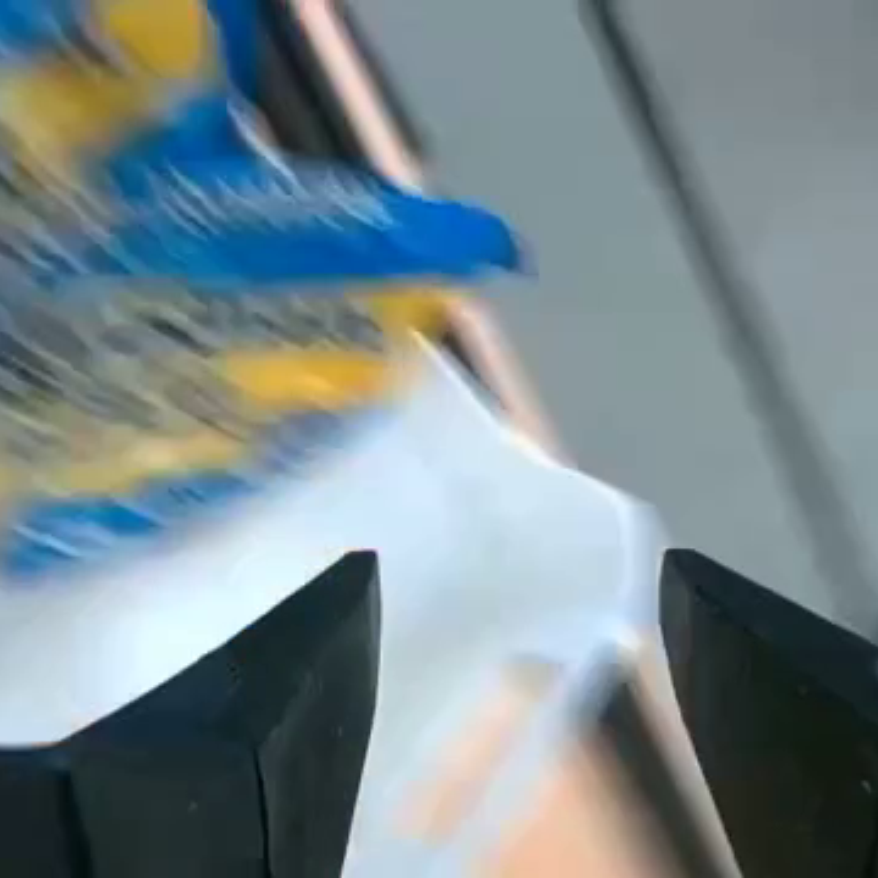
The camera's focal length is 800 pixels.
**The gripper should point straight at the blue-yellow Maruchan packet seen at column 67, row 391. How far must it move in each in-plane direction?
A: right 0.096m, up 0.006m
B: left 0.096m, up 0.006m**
B: left 0.096m, up 0.006m

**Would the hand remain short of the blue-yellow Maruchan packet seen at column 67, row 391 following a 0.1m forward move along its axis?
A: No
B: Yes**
A: No

